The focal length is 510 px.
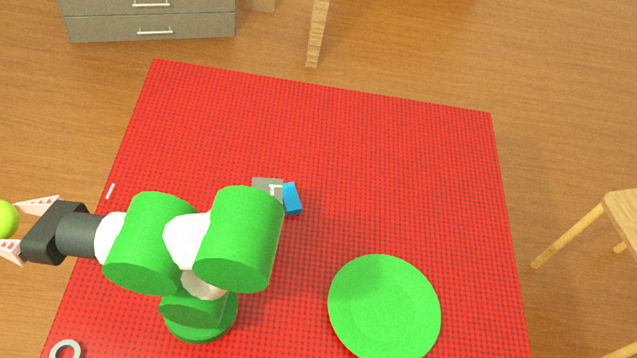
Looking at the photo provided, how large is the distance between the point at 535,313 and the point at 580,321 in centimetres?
16.7

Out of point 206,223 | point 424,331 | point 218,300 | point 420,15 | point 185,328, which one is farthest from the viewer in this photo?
point 420,15

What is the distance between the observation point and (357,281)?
3.501ft

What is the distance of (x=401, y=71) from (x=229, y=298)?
1.676 m

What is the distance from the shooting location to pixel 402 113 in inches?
54.10

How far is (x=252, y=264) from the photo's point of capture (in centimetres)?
66.3

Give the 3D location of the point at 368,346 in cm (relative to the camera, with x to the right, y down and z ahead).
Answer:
(9.7, 32.6, 98.9)

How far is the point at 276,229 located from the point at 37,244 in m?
0.353

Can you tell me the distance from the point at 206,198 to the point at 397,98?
0.601 meters

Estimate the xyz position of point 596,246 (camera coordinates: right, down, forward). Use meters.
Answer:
(1.082, 0.261, 1.973)

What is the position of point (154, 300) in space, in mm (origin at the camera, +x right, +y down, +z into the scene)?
(-320, 236, 986)

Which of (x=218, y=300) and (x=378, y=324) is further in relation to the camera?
(x=378, y=324)

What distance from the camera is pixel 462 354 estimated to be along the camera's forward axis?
1019 millimetres

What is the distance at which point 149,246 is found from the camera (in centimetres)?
69.1

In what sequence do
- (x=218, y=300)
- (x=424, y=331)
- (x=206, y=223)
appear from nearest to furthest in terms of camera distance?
1. (x=206, y=223)
2. (x=218, y=300)
3. (x=424, y=331)

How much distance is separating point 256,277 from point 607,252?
176.1cm

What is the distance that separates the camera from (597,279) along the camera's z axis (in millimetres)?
1888

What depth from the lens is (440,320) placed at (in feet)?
3.393

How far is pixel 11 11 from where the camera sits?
2.206 metres

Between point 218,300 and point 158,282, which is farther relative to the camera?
point 218,300

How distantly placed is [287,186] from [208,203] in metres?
0.179

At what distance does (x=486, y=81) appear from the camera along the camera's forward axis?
95.49 inches

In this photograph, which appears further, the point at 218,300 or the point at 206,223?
the point at 218,300
